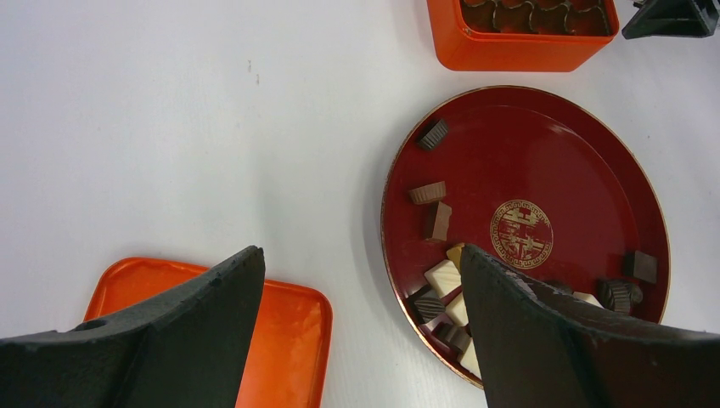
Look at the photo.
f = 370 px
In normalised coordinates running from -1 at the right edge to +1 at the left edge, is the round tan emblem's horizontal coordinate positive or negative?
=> negative
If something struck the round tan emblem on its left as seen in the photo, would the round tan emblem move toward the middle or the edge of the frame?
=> the edge
